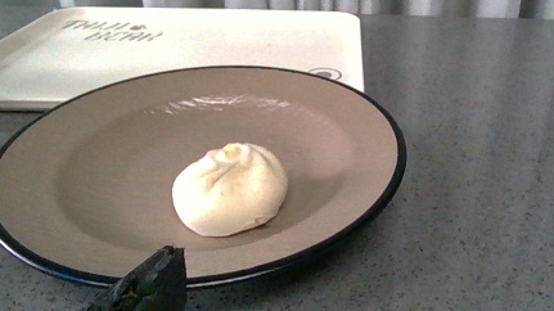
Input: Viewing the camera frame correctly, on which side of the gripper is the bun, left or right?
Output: left
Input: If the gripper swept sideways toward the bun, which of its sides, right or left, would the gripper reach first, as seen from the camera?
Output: right
